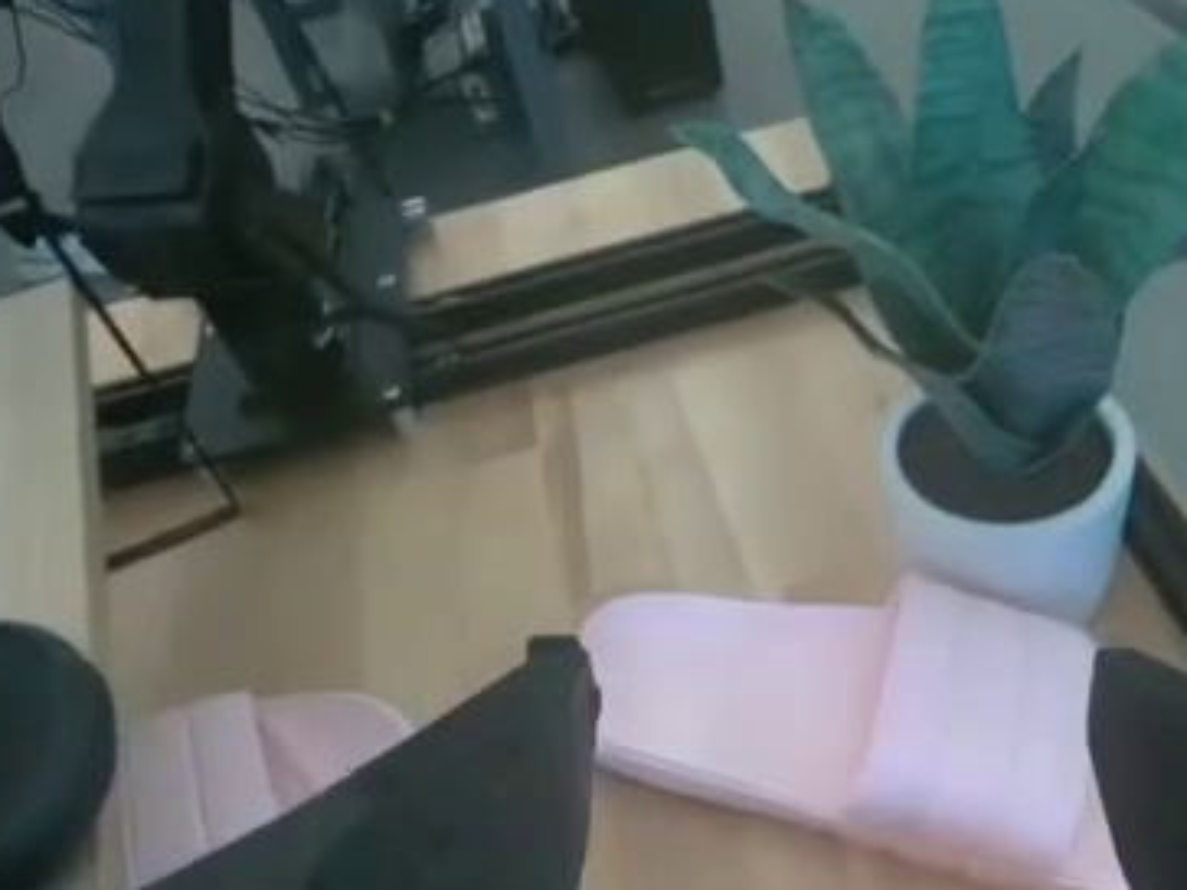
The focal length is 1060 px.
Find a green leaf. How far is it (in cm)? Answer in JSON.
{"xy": [855, 112], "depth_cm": 36.9}
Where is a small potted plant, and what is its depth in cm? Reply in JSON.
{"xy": [1008, 224], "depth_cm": 34.1}
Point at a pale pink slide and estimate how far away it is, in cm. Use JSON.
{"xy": [230, 757], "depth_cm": 39.1}
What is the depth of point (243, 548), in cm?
54.5
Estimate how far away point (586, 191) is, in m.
0.731
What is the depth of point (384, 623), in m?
0.497
